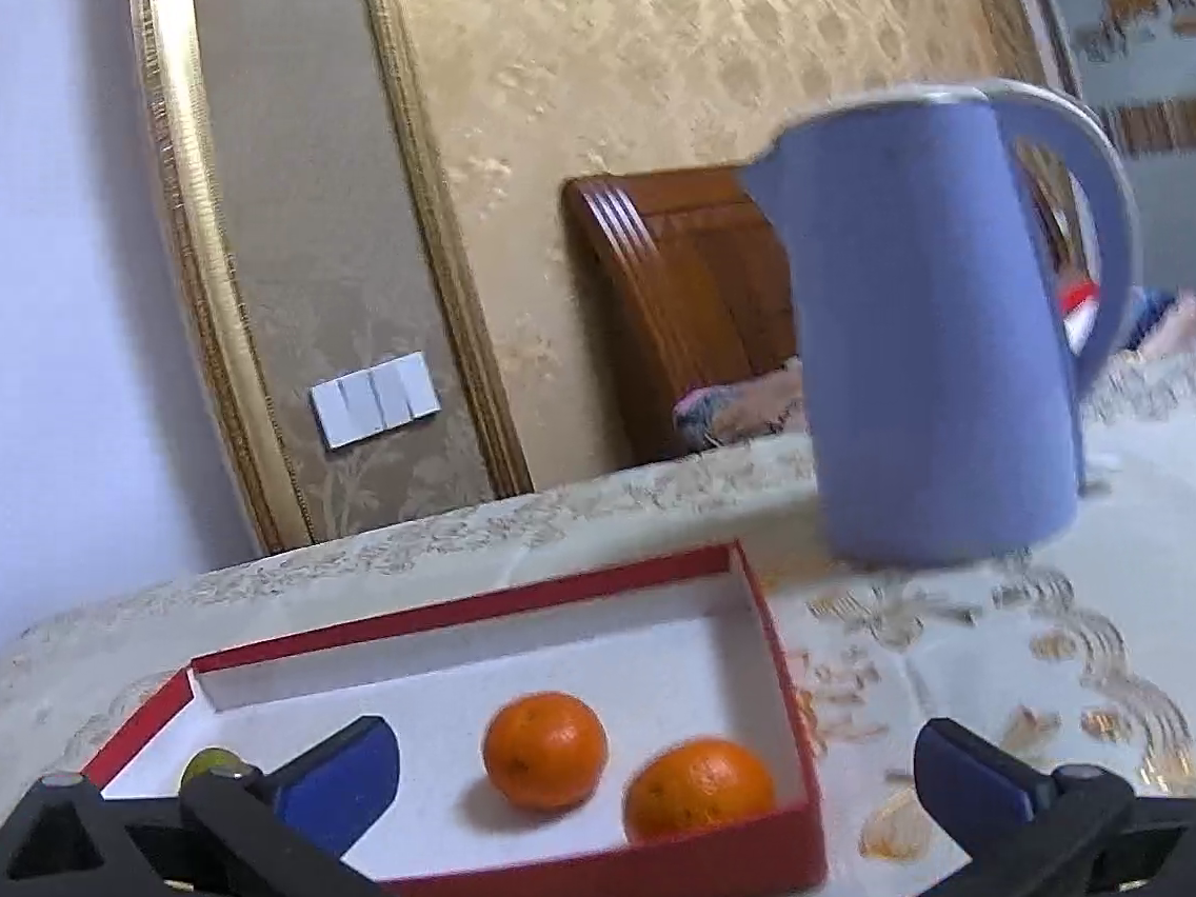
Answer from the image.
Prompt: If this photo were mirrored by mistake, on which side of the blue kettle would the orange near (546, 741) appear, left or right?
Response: right

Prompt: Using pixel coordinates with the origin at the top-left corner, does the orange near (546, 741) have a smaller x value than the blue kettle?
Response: yes

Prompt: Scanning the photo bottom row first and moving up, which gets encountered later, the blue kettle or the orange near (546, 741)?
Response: the blue kettle

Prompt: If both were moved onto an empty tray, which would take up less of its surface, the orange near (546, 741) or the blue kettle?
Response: the orange

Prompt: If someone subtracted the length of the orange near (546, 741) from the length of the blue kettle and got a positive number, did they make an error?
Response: no

